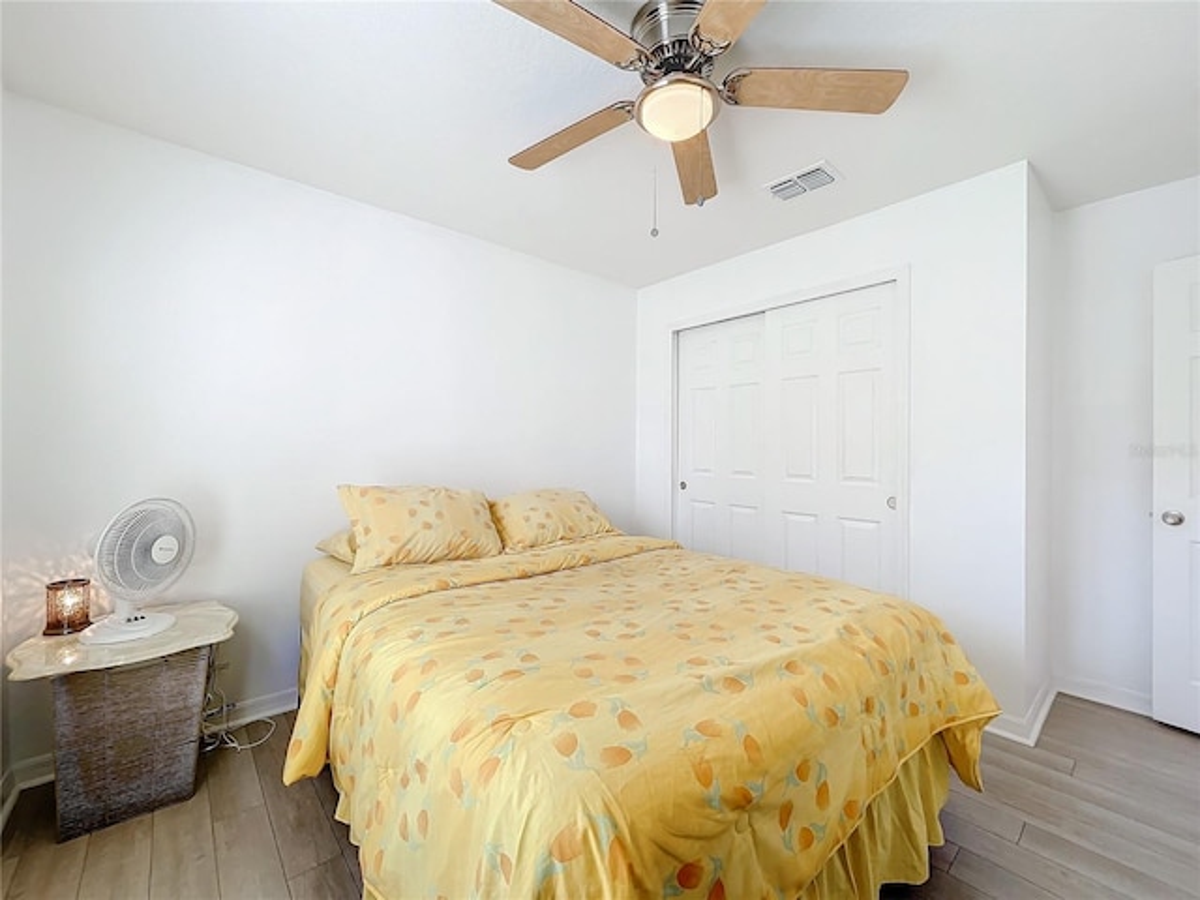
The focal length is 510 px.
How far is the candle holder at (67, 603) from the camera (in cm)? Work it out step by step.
Endpoints: (67, 579), (67, 634)
Actual size ≈ 19.3 cm
Apparent size = 634 - 579 = 55 px
Distance = focal length · actual size / apparent size = 510 · 19.3 / 55 = 179.0 cm
